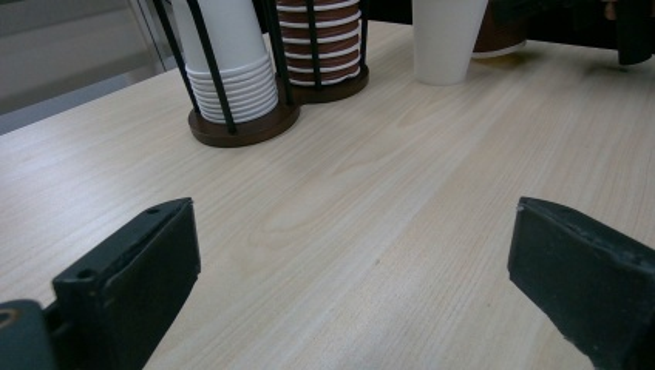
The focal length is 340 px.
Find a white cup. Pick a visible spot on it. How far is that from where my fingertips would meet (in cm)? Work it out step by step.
Where the fingertips would meet: at (356, 207), depth ≈ 11.4 cm
White cup: at (447, 19), depth ≈ 30.4 cm
Ahead = object depth - fingertip depth = 30.4 - 11.4 = 19.0 cm
Right of the fingertips ≈ 9.9 cm
Down from the fingertips ≈ -15.9 cm
Distance = sqrt(ahead^2 + right^2 + down^2) = sqrt(19.0^2 + 9.9^2 + (-15.9)^2) = 26.7 cm
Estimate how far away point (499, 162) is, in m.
0.245
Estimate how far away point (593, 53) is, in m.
0.383
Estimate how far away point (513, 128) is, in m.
0.278
